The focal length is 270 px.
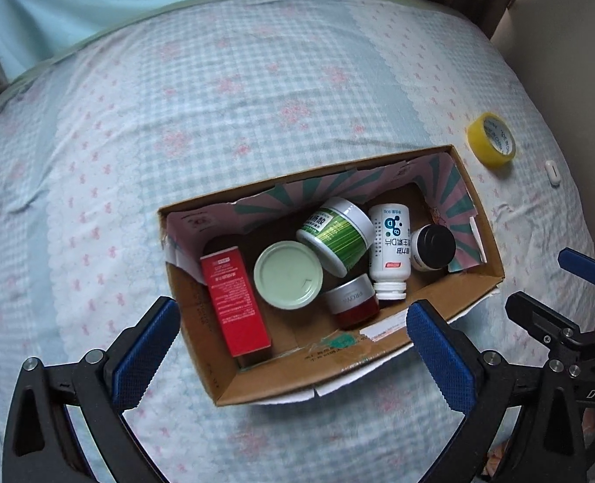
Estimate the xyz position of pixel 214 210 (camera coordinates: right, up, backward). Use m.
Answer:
(-0.073, 0.027, -0.229)

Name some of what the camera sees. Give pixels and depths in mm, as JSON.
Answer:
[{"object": "pale green lid", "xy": [288, 274], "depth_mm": 265}, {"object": "cardboard box", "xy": [330, 367], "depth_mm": 206}, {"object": "green-labelled jar", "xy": [336, 232], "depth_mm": 253}, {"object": "small red jar", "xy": [351, 302], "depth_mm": 259}, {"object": "white bottle", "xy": [390, 247], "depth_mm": 278}, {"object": "checked bedspread", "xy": [207, 109], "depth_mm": 331}]

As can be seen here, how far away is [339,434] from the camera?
0.882 feet

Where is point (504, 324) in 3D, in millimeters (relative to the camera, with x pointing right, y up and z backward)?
(326, -139, -318)

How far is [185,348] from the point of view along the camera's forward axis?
0.275 m

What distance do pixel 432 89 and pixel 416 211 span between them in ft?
0.826

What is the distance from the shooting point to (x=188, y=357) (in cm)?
27.3

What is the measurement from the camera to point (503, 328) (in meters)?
0.317

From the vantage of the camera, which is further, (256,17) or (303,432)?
(256,17)

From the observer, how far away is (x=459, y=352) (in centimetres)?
7.2

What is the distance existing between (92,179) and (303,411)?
41.6 cm

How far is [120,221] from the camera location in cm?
29.1

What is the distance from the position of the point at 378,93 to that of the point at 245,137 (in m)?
0.225

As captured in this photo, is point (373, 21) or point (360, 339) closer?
point (360, 339)

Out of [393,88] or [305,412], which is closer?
[305,412]

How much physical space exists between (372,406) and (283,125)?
1.267ft

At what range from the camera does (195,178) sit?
1.026 ft

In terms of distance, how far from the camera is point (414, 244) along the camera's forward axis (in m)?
0.296
